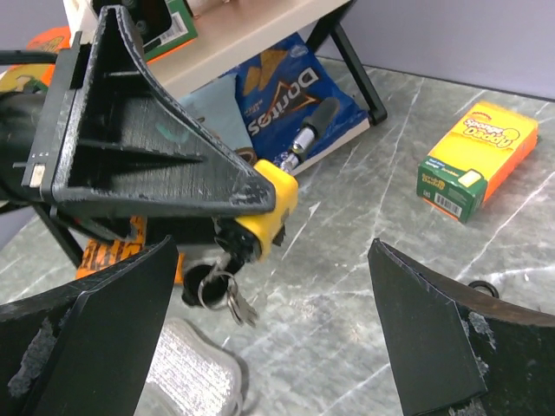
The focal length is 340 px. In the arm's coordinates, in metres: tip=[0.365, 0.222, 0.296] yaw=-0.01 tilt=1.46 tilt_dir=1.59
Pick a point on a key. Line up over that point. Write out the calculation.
Key: at (236, 298)
Where the gripper would land: (358, 355)
Offset right in the picture ≈ -0.027 m
Offset up in the picture ≈ -0.012 m (as if seen from straight overhead; perspective puts the point's pixel above the landing spot)
Picture right, in the arm's axes = (cos(yaw), sin(yaw)) = (cos(-0.01), sin(-0.01)) = (1.000, -0.010)
Picture up, in the arm's axes = (-sin(yaw), cos(yaw)) = (0.010, 1.000)
Move = offset right × picture right + offset up × picture up = -0.027 × (1.000, -0.010) + (-0.012) × (0.010, 1.000) = (-0.027, -0.012) m
Goal = tip + move = (0.365, 0.222) + (-0.027, -0.012) = (0.338, 0.210) m
Length of the move = √((-0.027)² + (-0.012)²) = 0.030 m
Lined up before the move (within 0.02 m)? 0.030 ≥ 0.02, so no
